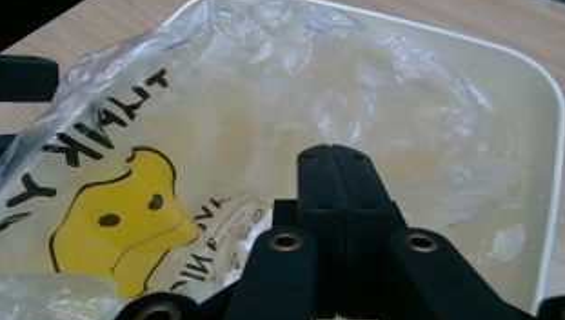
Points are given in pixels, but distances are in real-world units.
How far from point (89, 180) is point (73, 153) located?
0.012m

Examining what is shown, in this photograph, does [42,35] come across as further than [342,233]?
Yes

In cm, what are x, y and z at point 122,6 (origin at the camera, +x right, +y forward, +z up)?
(-16.9, 41.9, 16.3)

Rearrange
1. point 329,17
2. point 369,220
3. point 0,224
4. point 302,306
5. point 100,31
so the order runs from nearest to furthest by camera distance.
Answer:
1. point 302,306
2. point 369,220
3. point 0,224
4. point 329,17
5. point 100,31

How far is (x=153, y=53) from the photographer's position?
151mm

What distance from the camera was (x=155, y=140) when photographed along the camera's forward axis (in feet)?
0.548

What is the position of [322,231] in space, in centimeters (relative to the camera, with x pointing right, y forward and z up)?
(0.8, 8.0, -1.4)

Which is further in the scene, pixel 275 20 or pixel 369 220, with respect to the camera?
pixel 275 20

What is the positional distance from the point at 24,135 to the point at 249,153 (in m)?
0.093

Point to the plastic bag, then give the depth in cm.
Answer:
[184, 160], 18.3 cm

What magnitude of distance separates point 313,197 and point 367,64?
0.091 m

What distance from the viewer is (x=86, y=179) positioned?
0.146 meters

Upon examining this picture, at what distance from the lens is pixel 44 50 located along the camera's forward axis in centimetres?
39.3

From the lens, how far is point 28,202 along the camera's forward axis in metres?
0.130

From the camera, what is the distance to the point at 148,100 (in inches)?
6.19

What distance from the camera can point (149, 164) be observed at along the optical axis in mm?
167

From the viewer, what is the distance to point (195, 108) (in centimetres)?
17.2
